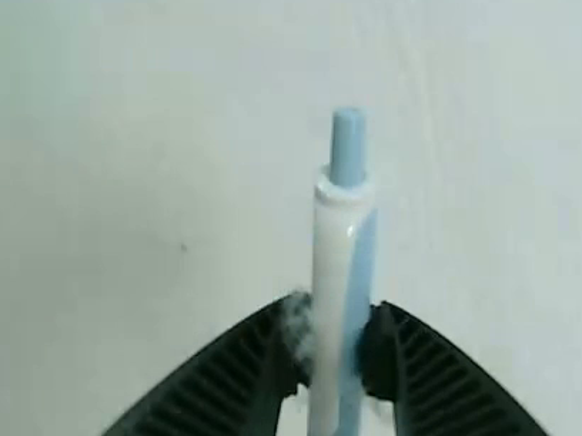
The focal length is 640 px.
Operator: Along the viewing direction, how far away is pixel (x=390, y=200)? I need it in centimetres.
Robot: 25.7 centimeters
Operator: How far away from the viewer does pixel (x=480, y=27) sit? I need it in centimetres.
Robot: 25.8 centimeters
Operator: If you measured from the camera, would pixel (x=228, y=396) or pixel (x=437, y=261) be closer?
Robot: Pixel (x=228, y=396)
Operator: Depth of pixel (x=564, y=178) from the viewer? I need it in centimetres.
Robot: 24.5 centimeters
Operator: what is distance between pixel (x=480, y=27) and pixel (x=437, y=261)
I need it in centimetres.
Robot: 9.8 centimeters
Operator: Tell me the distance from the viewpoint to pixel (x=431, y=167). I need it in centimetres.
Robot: 25.6 centimeters
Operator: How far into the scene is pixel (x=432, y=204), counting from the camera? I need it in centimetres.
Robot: 25.4 centimeters
